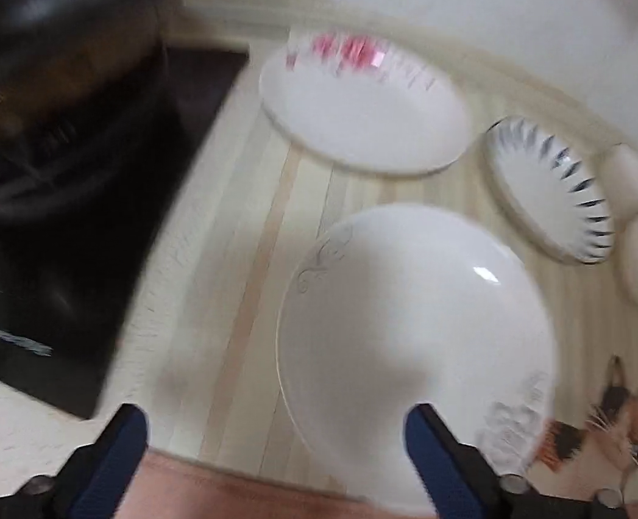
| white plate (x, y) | (412, 340) |
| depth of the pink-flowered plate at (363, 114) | 14.1 in. |
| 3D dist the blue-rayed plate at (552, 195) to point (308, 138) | 11.1 in. |
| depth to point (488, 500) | 2.5 in. |
